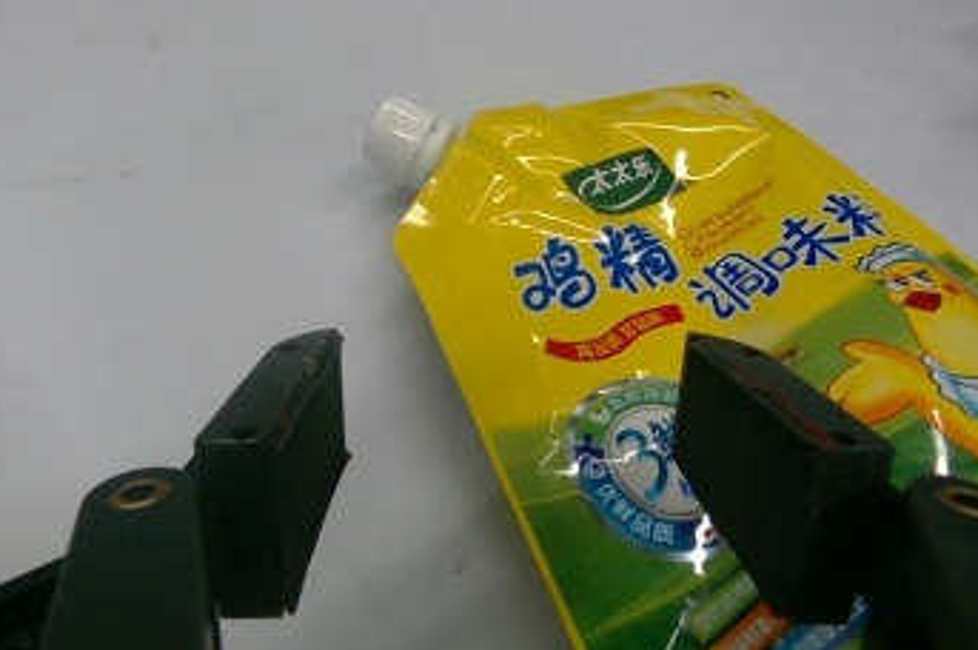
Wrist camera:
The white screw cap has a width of 20 millimetres.
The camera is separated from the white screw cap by 168 millimetres.
